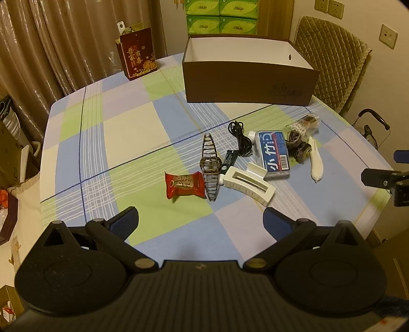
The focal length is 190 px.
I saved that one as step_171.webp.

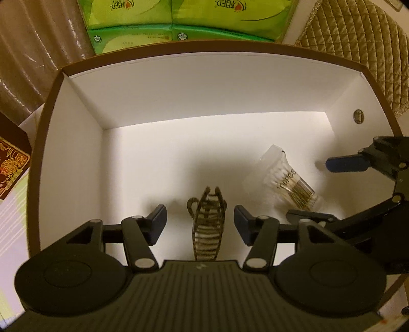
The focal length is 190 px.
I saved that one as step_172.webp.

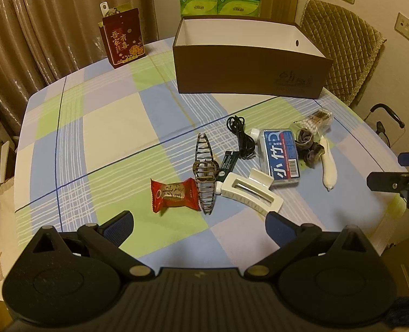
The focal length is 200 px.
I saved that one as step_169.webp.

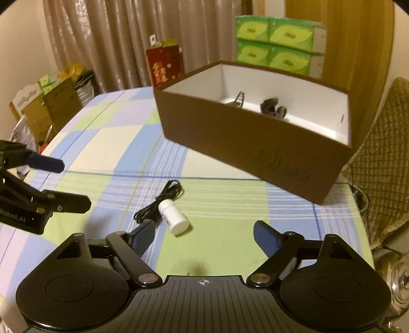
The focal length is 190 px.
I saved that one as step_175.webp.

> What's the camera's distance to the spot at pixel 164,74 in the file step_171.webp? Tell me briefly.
About 57.6 centimetres.
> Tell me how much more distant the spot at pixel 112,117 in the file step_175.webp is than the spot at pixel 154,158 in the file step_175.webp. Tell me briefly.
14.9 centimetres, approximately.
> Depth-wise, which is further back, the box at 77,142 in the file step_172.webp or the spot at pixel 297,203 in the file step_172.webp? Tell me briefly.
Probably the spot at pixel 297,203 in the file step_172.webp.
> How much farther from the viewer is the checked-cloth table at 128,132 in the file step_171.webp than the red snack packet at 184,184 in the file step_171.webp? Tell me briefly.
Roughly 10.6 centimetres.
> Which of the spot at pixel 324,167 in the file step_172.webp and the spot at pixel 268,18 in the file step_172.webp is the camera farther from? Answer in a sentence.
The spot at pixel 324,167 in the file step_172.webp is the farther one.
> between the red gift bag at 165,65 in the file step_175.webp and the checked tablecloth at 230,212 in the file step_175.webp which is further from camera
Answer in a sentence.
The red gift bag is farther.
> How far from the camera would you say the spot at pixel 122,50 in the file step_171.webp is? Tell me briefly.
Maybe 47.0 centimetres.
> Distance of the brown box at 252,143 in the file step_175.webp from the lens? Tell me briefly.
26.8 centimetres.
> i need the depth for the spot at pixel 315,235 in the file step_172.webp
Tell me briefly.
Roughly 8.0 centimetres.
